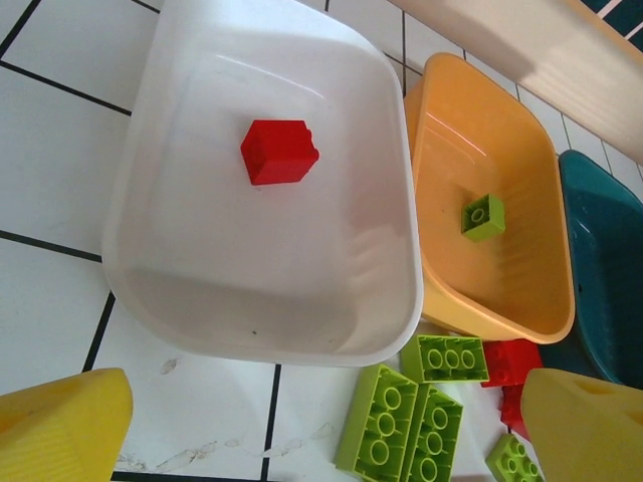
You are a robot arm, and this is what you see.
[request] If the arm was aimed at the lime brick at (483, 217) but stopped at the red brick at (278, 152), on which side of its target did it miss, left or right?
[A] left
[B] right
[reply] [A]
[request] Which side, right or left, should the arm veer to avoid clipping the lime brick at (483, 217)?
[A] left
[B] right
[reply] [A]
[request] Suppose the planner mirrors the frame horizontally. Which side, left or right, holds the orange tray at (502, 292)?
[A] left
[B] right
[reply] [A]
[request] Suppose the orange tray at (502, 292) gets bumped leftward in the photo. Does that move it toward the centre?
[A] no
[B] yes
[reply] [B]
